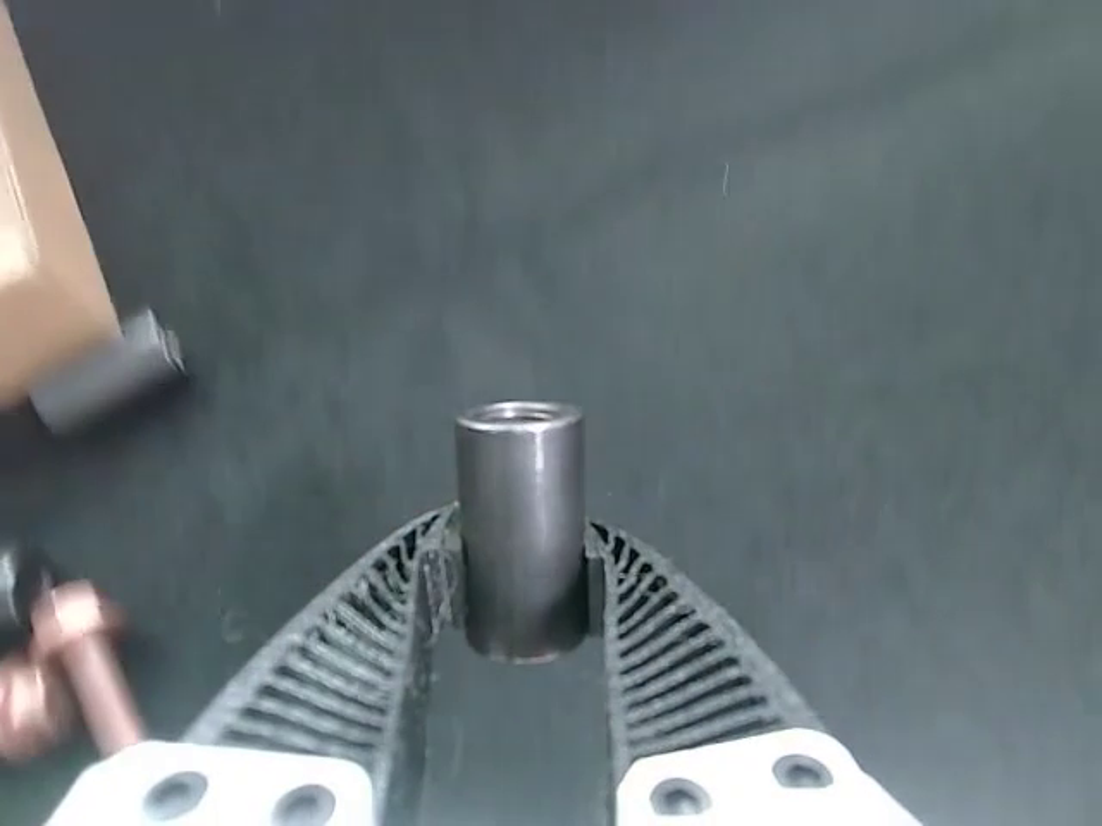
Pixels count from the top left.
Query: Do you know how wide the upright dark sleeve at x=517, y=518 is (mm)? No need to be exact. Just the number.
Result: 19
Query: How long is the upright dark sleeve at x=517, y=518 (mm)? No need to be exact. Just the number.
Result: 40
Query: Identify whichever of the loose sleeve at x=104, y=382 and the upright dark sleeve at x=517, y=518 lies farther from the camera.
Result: loose sleeve
